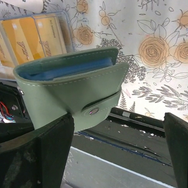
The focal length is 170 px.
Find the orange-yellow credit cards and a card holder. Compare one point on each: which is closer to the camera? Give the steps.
Orange-yellow credit cards: at (28, 36), depth ~ 27.4 cm
Card holder: at (69, 92), depth ~ 12.1 cm
Depths: 12.1 < 27.4
Closer to the camera: card holder
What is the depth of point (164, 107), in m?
0.261
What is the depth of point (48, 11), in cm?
25.8
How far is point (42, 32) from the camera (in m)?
0.260
